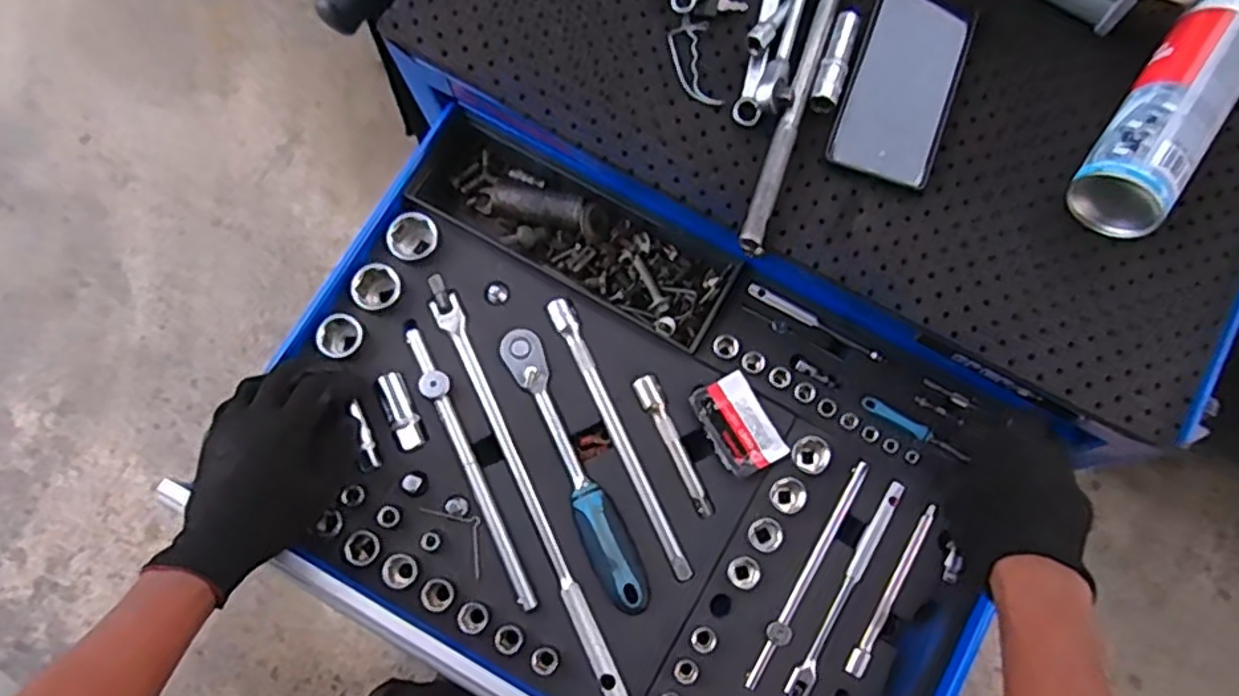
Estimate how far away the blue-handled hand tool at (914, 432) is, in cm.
60.9
